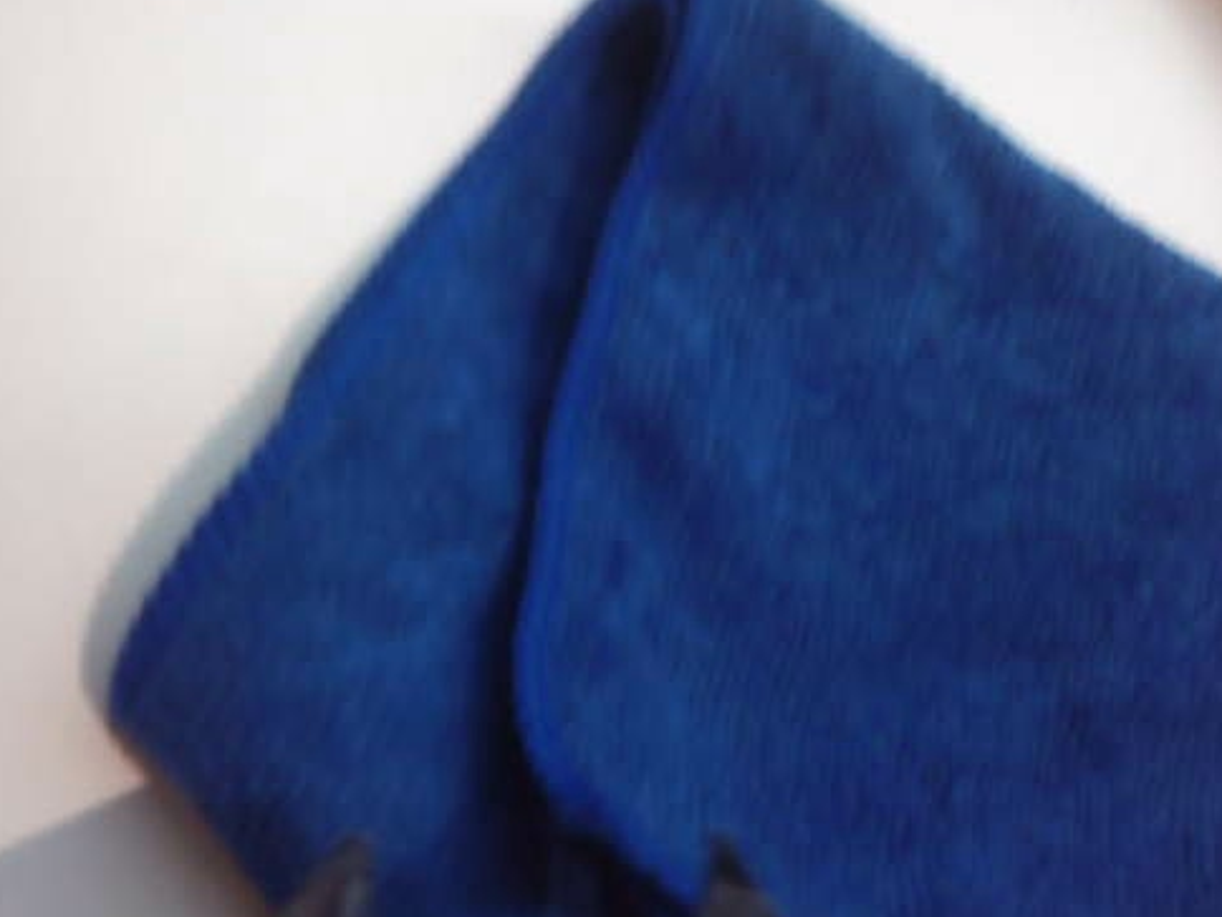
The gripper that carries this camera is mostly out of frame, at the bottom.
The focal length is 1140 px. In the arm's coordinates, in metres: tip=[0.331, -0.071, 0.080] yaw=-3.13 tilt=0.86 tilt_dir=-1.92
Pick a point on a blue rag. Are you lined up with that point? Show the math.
Blue rag: at (766, 476)
Where the gripper would land if it went straight down: (445, 850)
Offset right in the image: about 0.042 m
Offset up in the image: about 0.047 m
Image right, in the arm's axes = (cos(yaw), sin(yaw)) = (cos(-3.13), sin(-3.13)) = (-1.000, -0.012)
Image up, in the arm's axes = (-sin(yaw), cos(yaw)) = (0.012, -1.000)
Move = offset right * image right + offset up * image up = 0.042 * (-1.000, -0.012) + 0.047 * (0.012, -1.000) = (-0.041, -0.048) m
Goal = tip + move = (0.331, -0.071) + (-0.041, -0.048) = (0.290, -0.119) m
Distance to move = sqrt((-0.041)^2 + (-0.048)^2) = 0.063 m
Lined up (within 0.02 m)? 0.063 >= 0.02, so no
